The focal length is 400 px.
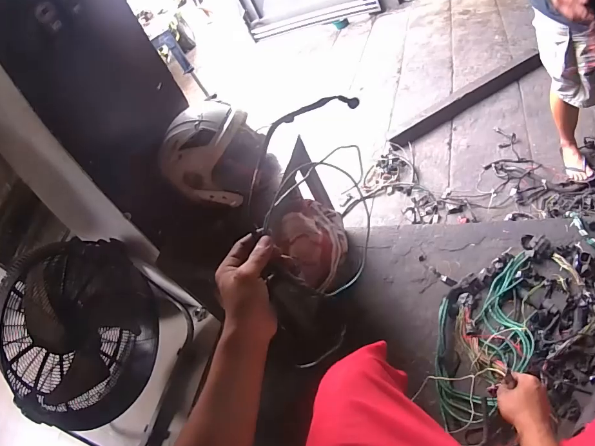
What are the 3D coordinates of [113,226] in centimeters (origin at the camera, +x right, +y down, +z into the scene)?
(-50.6, 1.5, 101.6)

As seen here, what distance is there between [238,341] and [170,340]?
0.93 metres

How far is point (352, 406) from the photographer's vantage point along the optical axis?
0.52 meters

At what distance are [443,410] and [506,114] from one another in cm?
164.1

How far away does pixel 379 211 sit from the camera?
1.98 meters

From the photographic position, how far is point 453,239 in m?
1.21

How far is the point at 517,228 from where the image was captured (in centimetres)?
111.5

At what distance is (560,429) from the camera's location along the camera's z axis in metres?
0.72

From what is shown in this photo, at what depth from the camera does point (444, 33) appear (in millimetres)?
2714

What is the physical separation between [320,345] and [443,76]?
6.523 ft

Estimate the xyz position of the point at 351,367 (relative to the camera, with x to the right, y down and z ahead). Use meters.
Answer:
(0.079, 0.220, 0.576)

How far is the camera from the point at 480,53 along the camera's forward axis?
7.757ft

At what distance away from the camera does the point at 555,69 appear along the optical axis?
3.636ft

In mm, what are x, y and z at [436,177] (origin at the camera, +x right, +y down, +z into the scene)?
(683, -218, 1874)

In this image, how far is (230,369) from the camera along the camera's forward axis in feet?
1.30

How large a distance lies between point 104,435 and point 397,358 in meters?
0.98
